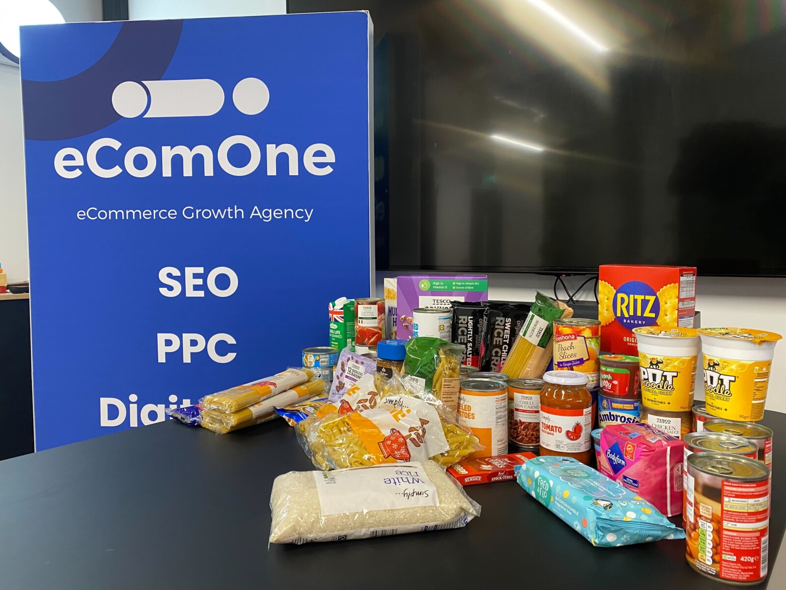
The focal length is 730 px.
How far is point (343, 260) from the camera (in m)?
1.67
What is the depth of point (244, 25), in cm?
167.8
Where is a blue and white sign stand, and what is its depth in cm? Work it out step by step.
Location: (188, 207)
Edges: (65, 443), (285, 15)
Span in pixels = √((285 − 65)² + (443 − 15)²) = 481 px
Actual span ≈ 112.7 cm
Depth = focal length × actual span ÷ span in pixels = 730 × 112.7 ÷ 481 = 171.0 cm
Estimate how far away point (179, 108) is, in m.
1.69
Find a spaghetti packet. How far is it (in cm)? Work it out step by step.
Location: (255, 390)
Edges: (202, 407), (313, 372)
Span in pixels = √((313 − 202)² + (407 − 372)²) = 116 px
Actual span ≈ 17.6 cm
Depth = focal length × actual span ÷ span in pixels = 730 × 17.6 ÷ 116 = 110.8 cm
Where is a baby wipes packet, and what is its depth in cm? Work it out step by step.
Location: (593, 503)
Edges: (517, 467), (683, 538)
Span in pixels = √((683 − 517)² + (538 − 467)²) = 181 px
Actual span ≈ 18.8 cm
Depth = focal length × actual span ÷ span in pixels = 730 × 18.8 ÷ 181 = 75.8 cm
